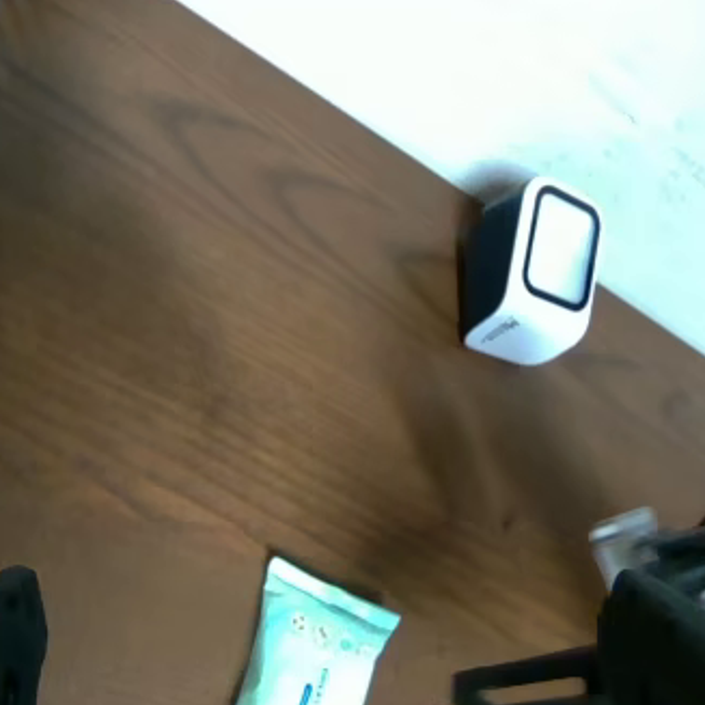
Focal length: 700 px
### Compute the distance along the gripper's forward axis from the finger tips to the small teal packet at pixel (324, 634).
8.8 inches

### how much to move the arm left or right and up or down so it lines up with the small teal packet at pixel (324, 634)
0.2 inches right / 9.9 inches down

